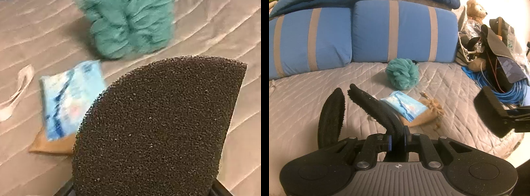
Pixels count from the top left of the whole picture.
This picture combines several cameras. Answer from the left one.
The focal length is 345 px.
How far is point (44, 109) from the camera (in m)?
0.401
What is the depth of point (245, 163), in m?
0.299
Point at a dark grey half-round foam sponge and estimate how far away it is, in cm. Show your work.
Pixel: (155, 151)
Edges: (76, 141), (215, 179)
Size in the image = √((215 - 76)² + (179 - 141)²) = 144 px
Real size ≈ 5.5 cm
Depth = focal length × real size / size in the image = 345 × 5.5 / 144 = 13.2 cm
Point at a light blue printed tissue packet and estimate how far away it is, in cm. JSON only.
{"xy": [70, 95], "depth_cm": 38.1}
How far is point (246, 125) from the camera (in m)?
0.330
